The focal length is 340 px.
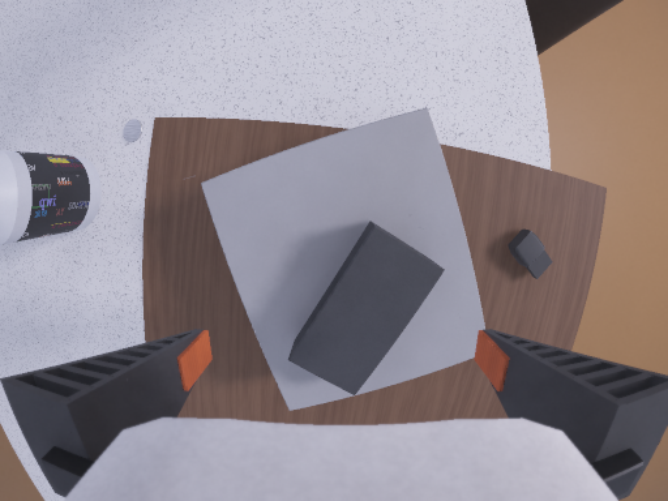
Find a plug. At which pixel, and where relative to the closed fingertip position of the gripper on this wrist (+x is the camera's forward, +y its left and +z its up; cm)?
[530, 252], offset (10.3, -13.8, 3.3)

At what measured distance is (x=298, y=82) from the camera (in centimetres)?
21.8

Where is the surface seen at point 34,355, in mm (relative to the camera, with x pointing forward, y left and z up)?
(266, 342, -120)

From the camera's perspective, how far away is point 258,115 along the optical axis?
222 mm

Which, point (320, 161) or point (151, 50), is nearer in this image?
point (320, 161)

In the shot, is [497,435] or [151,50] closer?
[497,435]

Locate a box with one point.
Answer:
(364, 309)

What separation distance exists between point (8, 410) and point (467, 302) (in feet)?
1.959

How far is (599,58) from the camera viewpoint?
0.843m

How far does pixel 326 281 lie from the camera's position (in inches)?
7.16

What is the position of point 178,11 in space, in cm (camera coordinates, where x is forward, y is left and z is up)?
(20.8, 12.8, 19.6)

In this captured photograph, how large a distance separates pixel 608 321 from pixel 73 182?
154.9 centimetres

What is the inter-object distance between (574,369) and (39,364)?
455mm

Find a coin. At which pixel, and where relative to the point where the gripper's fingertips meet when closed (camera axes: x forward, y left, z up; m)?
(132, 131), offset (0.111, 0.163, 0.129)

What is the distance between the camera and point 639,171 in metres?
0.906

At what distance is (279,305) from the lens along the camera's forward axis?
18.5 centimetres

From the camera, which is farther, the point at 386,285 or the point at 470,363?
the point at 470,363

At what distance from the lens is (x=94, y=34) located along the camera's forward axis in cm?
21.0

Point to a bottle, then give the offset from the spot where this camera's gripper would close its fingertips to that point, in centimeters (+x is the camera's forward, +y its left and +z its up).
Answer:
(46, 195), offset (5.7, 19.9, 7.2)

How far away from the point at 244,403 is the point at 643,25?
74.75 inches

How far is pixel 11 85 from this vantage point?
8.52 inches
